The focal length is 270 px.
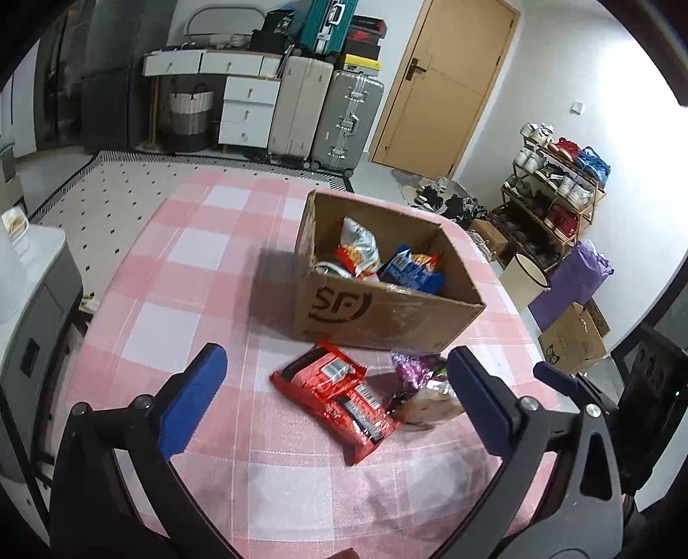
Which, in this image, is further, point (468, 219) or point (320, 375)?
point (468, 219)

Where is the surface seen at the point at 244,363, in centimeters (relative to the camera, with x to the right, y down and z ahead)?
(-11.6, 11.4, 30.0)

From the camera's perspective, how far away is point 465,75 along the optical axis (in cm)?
236.4

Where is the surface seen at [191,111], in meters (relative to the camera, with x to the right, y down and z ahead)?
(-1.259, -1.382, 1.720)

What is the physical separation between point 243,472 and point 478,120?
4082mm

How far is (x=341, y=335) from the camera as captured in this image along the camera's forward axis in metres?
0.344

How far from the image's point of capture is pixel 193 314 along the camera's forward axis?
1.059 feet

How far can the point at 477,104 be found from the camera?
269.6 cm

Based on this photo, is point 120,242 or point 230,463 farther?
point 120,242

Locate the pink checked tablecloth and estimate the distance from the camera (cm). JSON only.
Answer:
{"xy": [181, 310], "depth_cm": 32.0}

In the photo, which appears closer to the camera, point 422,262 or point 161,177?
point 422,262

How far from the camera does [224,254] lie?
1.396ft

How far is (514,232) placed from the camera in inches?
80.86

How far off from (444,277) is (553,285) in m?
1.910

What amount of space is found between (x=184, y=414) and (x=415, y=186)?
3182mm

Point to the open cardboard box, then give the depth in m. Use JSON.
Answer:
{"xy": [383, 310], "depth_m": 0.309}

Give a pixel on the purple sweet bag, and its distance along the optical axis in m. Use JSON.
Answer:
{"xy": [419, 370], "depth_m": 0.302}

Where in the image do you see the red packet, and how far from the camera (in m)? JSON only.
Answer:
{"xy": [340, 398], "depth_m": 0.274}

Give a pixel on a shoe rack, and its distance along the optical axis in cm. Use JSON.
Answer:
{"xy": [555, 189], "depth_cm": 154.3}

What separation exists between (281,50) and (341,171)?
131.8cm

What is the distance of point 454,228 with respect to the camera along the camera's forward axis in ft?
2.701

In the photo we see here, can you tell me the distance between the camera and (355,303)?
29.9cm

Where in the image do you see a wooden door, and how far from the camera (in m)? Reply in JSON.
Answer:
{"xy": [447, 82], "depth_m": 2.460}
